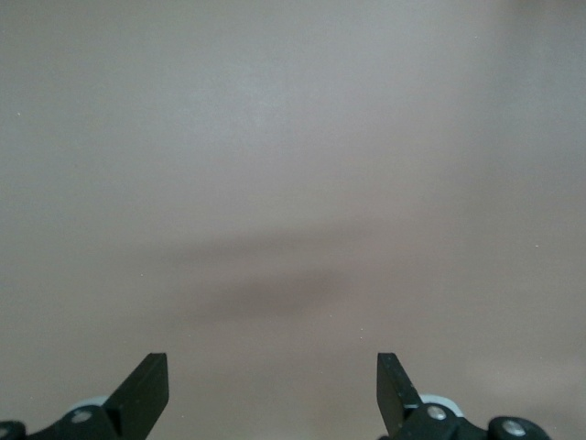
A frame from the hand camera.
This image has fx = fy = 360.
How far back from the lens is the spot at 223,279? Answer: Around 57.1 cm.
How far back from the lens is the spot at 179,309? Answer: Around 57.3 cm.
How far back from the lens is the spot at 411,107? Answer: Around 54.7 cm.
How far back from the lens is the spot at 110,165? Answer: Around 52.1 cm.
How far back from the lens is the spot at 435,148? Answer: Around 56.3 cm.
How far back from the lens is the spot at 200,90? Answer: Around 51.4 cm.
